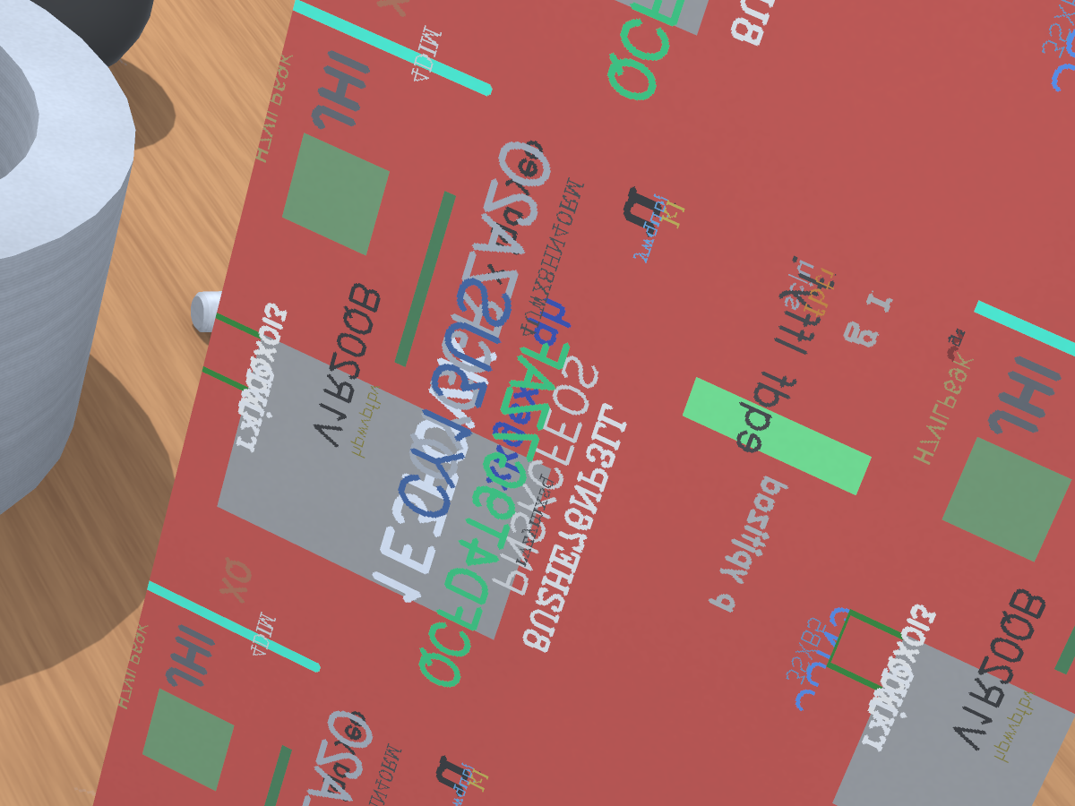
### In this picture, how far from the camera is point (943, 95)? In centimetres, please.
25.3 cm.

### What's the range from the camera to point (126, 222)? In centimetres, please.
50.0 cm.

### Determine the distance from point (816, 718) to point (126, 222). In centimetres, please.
24.4 cm.

